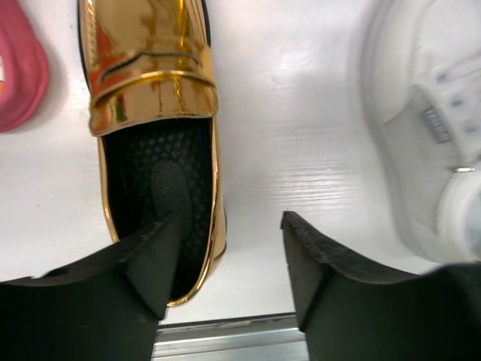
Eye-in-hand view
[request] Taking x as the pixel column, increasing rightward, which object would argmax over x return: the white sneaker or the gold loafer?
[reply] the white sneaker
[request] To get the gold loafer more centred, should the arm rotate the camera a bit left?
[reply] yes
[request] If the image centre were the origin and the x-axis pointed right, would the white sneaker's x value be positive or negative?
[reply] positive
